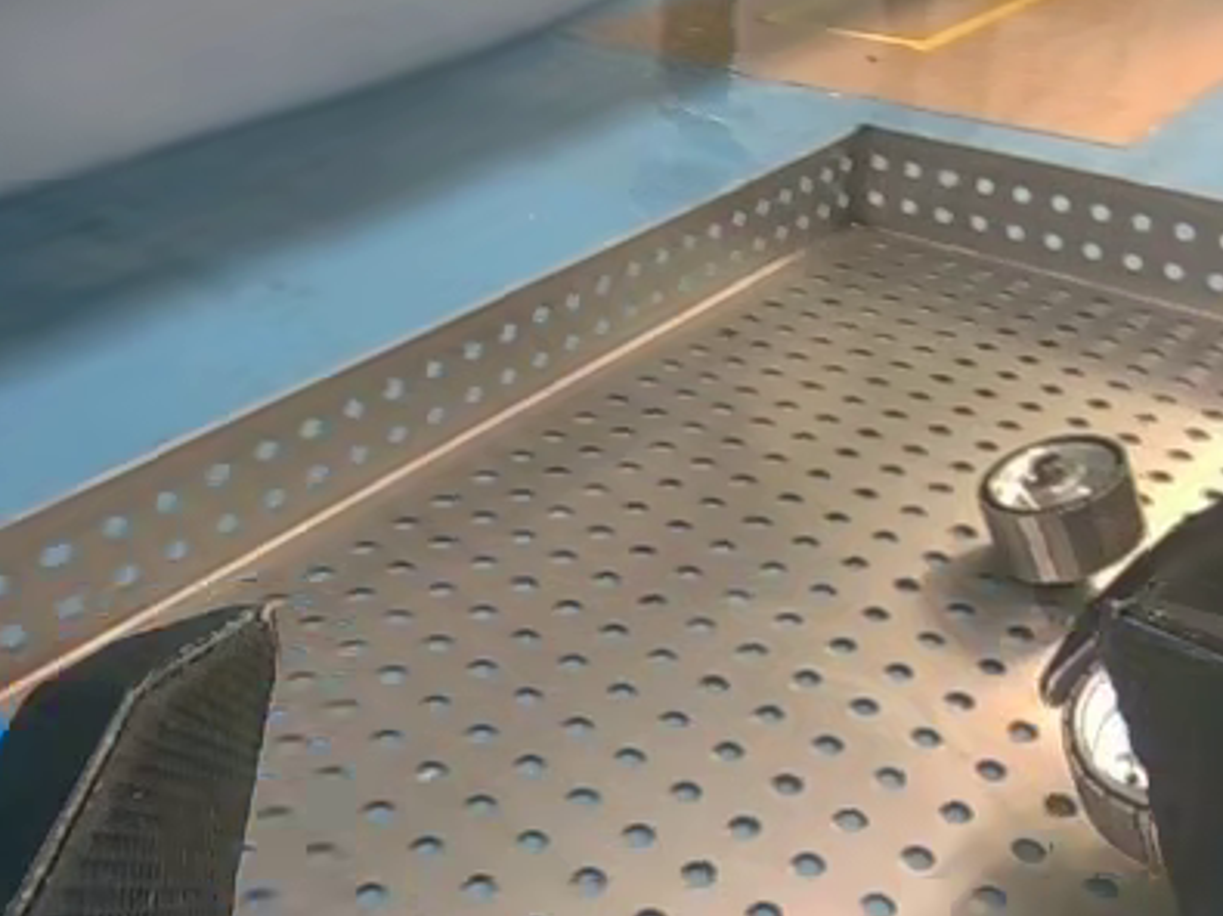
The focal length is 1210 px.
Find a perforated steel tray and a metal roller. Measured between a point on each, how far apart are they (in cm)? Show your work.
Perforated steel tray: pixel (682, 858), depth ~ 23.2 cm
Metal roller: pixel (1060, 499), depth ~ 28.0 cm
Offset across the image ~ 11.7 cm
Depth offset = 28.0 - 23.2 = 4.8 cm
Straight-line distance = sqrt(offset across the image**2 + depth offset**2) = sqrt(11.7**2 + 4.8**2) = 12.6 cm
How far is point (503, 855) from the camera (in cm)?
23.5
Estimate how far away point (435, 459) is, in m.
0.35
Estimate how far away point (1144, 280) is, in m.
0.41
